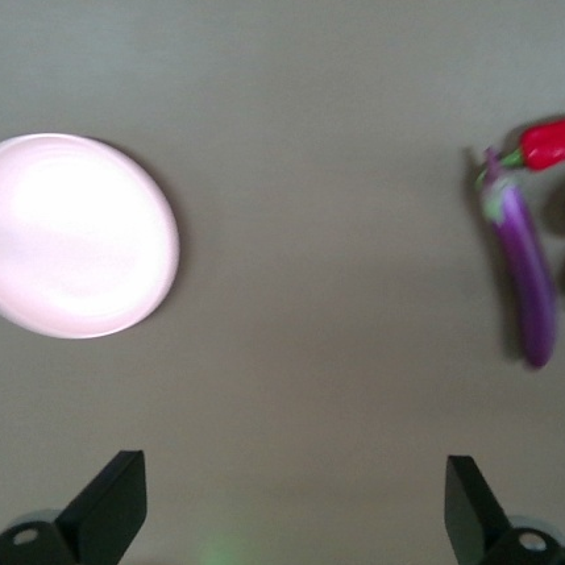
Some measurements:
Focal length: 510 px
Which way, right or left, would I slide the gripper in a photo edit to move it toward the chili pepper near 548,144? right
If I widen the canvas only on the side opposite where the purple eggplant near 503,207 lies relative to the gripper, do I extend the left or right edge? left
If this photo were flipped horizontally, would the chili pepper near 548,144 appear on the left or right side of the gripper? left
